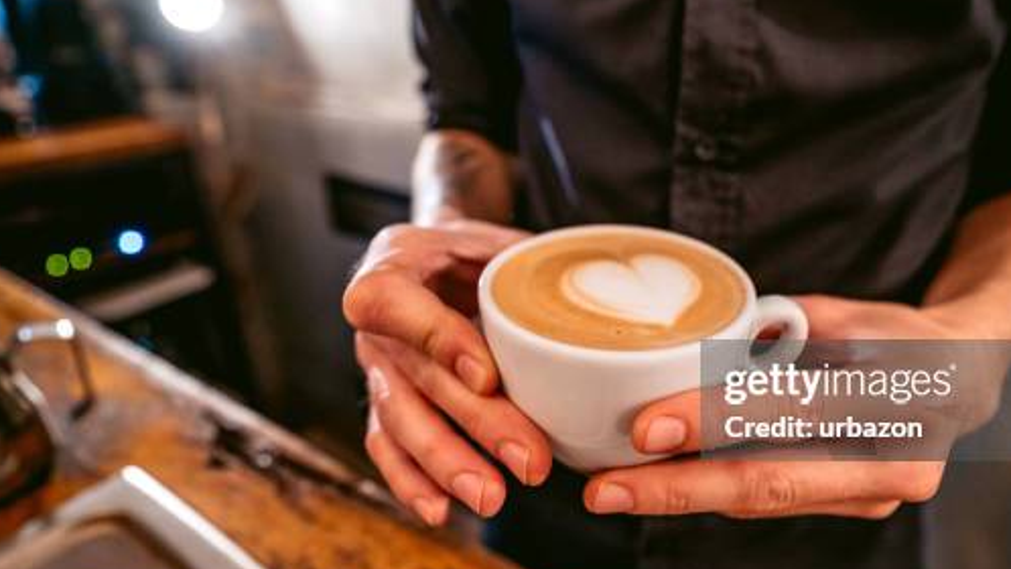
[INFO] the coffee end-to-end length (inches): 4
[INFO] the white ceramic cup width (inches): 4
